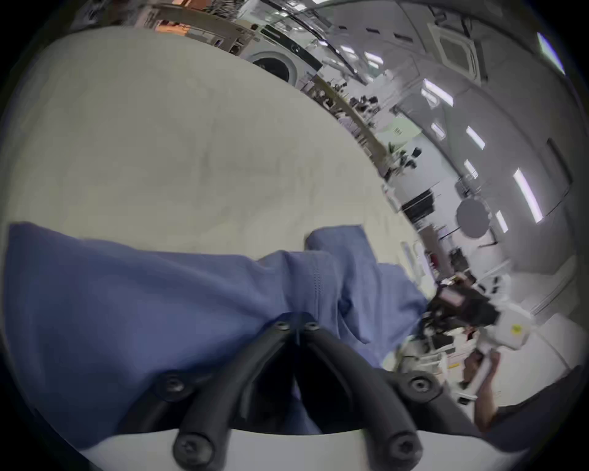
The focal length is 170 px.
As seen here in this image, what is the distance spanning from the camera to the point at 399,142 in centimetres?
389.9

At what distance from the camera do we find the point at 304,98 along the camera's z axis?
2.257ft

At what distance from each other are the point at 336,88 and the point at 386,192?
6766 millimetres

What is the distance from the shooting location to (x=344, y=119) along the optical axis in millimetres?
3704

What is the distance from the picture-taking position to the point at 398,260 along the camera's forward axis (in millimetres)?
389

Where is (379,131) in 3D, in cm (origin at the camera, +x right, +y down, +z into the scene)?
(264.1, -326.3, 438.9)

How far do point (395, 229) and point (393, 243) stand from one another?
118 mm

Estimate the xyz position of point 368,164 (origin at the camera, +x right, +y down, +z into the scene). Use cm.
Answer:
(39.8, -38.6, 84.1)

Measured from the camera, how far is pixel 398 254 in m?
0.414

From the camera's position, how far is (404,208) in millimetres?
5145

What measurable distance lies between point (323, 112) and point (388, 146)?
12.025 ft

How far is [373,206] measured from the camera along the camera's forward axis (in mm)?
428

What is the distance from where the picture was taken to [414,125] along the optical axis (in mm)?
3638

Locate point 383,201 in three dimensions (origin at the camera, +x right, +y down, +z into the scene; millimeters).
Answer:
(313, -121, 564)

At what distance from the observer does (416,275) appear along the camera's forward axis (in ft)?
1.558
